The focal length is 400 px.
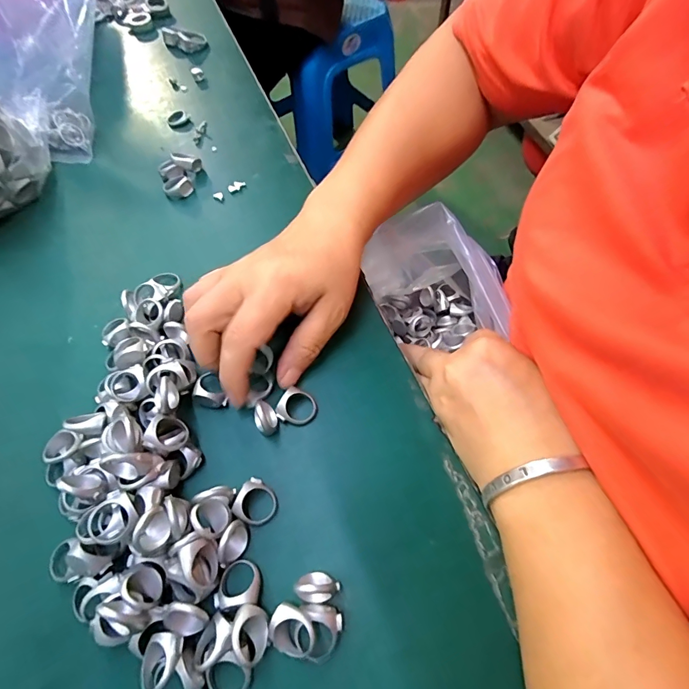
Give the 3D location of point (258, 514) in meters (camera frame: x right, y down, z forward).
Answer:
(-0.047, 0.092, 0.219)

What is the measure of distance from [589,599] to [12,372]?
13.68 inches

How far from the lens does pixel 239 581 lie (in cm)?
20.3

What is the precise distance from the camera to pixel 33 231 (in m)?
0.337

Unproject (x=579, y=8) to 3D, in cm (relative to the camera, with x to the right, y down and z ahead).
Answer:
(12.2, -17.5, 21.0)

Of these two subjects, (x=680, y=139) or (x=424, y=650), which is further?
(x=424, y=650)

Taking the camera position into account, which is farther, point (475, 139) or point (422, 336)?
point (422, 336)

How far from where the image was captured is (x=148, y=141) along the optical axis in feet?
1.260

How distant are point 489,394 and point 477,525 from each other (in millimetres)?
70

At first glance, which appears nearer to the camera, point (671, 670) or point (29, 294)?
point (671, 670)

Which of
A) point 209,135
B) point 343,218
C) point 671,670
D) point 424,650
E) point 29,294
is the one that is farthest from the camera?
point 209,135

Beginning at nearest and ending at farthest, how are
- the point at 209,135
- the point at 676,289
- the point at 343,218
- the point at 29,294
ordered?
the point at 676,289, the point at 343,218, the point at 29,294, the point at 209,135

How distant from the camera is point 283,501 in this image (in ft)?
0.745

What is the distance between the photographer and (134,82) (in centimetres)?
42.6

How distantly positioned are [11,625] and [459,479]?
24.5 cm

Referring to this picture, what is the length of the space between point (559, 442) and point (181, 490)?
198mm

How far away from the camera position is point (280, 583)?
204 millimetres

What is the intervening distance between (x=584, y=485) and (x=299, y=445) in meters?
0.148

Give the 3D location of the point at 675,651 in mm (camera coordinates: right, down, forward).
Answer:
(118, 110, 144)

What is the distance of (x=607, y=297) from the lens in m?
0.188

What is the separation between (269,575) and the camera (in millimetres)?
207

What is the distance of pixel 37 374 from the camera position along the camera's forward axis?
0.273 meters

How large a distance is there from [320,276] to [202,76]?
339mm
